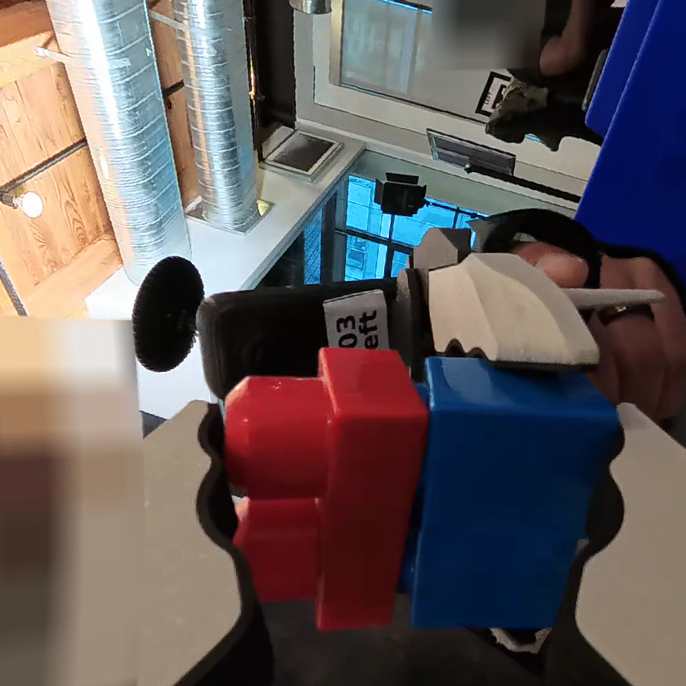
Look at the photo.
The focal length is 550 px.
How far off is the surface at (1, 211) from whoever took this picture?
3.38 m.
How far off is the surface at (580, 343) from whoever took this picture?
0.11 m.
How far off is the surface at (291, 147) from whoever took this picture?
5.28 m.
